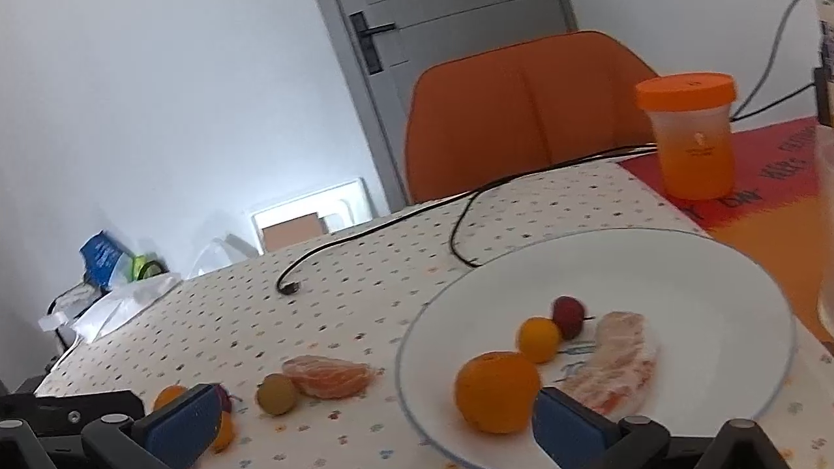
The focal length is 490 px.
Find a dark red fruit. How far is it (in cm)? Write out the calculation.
Location: (568, 314)
Edges: (558, 297), (580, 333)
Apparent span = √((580 − 558)² + (333 − 297)²) = 42 px
Real span ≈ 2.4 cm
Distance from the camera = focal length × real span ÷ apparent span = 490 × 2.4 ÷ 42 = 28.0 cm
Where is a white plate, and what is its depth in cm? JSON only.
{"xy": [686, 259], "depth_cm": 25.1}
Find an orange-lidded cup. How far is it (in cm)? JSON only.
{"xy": [690, 136], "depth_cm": 35.2}
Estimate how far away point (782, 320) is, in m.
0.16
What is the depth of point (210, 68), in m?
1.68
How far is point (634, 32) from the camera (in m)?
1.13
